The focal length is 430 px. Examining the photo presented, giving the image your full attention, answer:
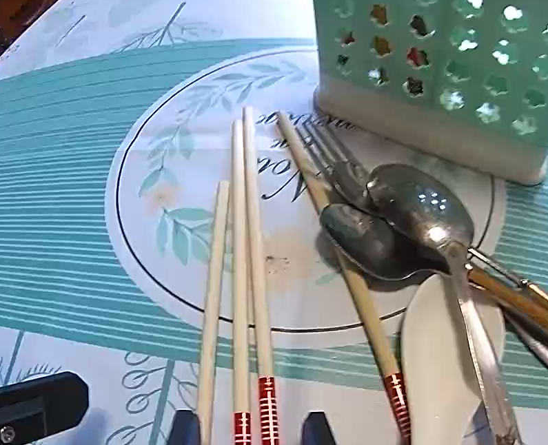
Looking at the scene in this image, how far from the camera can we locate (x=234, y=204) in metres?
0.17

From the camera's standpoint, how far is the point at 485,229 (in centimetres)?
15.8

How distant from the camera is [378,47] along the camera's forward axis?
16.9 centimetres

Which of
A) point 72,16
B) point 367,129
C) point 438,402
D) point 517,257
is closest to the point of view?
point 438,402

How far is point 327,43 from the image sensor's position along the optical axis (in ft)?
0.59

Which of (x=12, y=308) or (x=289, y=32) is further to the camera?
(x=289, y=32)

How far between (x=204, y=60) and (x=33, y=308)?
167mm

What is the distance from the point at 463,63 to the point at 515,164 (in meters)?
0.05

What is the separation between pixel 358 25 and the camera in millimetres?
166

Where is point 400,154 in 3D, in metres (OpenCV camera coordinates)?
(0.056, -0.032, 0.183)

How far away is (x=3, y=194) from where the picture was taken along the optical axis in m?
0.20

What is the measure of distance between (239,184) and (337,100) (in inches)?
2.52

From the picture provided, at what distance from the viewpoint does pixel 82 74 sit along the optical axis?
0.26 metres

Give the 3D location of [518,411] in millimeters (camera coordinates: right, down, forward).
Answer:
(85, 58, 116)

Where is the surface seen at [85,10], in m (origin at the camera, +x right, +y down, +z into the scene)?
(-0.164, -0.206, 0.329)

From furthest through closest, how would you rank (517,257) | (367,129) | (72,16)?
(72,16) → (367,129) → (517,257)

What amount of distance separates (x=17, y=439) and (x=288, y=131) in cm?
16.2

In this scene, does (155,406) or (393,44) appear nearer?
(155,406)

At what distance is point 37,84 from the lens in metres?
0.26

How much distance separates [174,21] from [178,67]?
68mm

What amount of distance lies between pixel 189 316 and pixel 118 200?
70 millimetres

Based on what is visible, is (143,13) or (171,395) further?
(143,13)

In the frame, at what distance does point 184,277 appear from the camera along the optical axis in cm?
15.6
